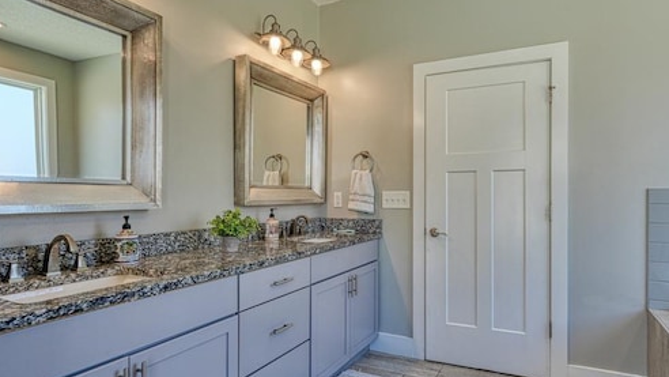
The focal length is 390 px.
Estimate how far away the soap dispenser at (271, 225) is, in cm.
233.6
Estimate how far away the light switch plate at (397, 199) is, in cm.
277.7
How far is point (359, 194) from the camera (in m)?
2.779
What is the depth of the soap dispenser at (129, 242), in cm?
161.1
